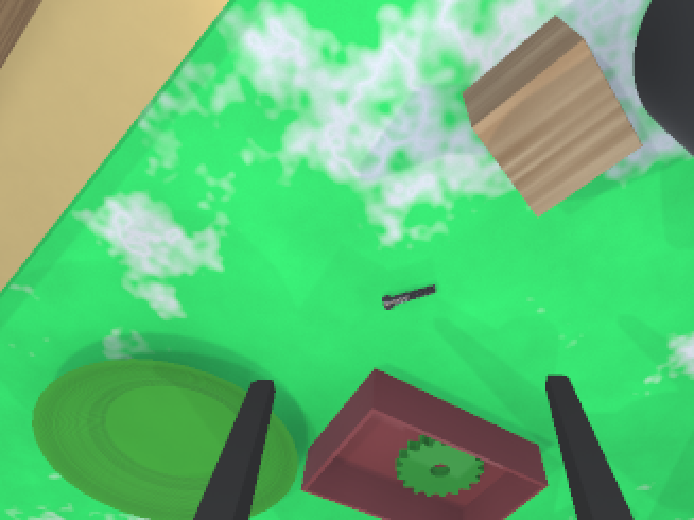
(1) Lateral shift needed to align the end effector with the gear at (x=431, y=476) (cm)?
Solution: 1.3cm right.
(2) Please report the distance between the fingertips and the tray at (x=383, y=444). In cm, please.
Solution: Around 19.5cm.
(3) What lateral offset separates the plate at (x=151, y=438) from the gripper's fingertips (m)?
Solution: 0.165m left.
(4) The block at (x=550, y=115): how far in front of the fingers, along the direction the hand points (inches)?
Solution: Around 2.8in.
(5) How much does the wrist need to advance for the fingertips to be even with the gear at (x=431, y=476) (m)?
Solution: Around 0.097m.
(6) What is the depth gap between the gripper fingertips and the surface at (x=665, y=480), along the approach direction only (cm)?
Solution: Around 10.6cm.
